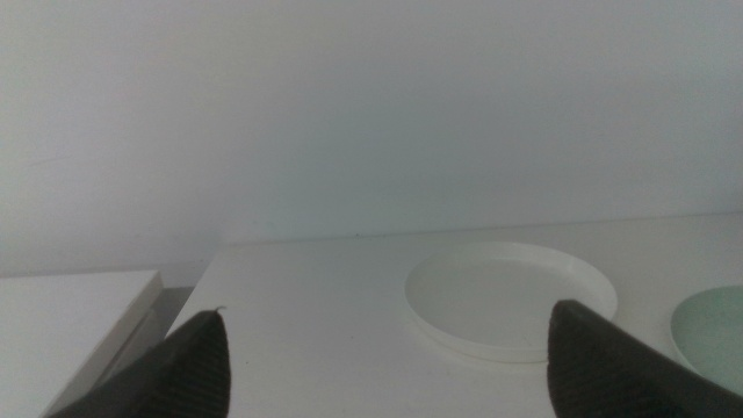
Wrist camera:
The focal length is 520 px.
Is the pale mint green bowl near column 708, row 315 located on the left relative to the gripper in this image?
No.
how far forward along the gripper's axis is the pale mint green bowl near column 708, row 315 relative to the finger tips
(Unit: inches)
10.6 inches.
